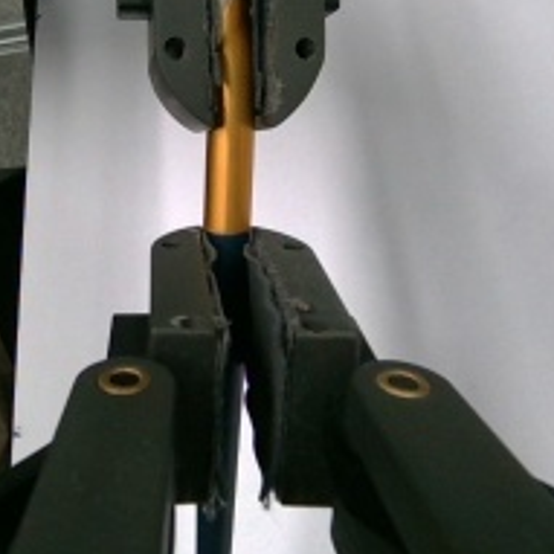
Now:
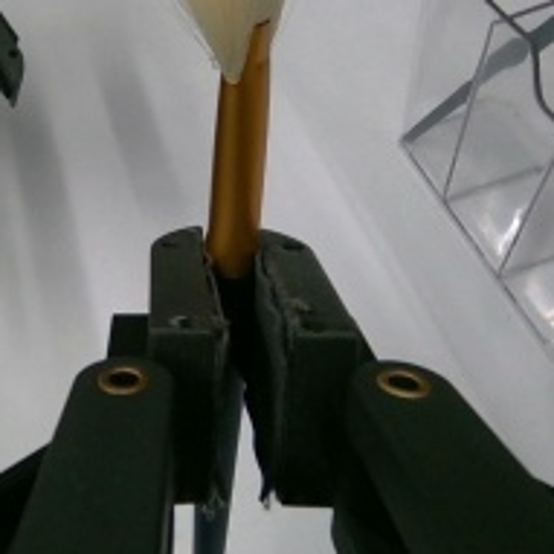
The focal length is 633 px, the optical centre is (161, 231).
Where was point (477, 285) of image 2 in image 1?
out of view
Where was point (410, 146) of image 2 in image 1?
out of view
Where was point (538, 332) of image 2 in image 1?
out of view
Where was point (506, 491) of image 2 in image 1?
on the gripper
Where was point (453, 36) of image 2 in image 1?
out of view
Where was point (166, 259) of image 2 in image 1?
on the gripper
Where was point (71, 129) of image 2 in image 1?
out of view
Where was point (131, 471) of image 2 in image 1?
on the gripper
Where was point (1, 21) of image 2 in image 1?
out of view
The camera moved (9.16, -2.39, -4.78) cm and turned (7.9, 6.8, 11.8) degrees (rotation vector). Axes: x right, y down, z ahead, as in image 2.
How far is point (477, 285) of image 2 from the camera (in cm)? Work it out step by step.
Match in image 1: out of view, so can't triangulate
Estimated depth ≈ 25.0 cm
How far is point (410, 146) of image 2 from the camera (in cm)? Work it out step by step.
Match in image 1: out of view, so can't triangulate
Estimated depth ≈ 28.8 cm
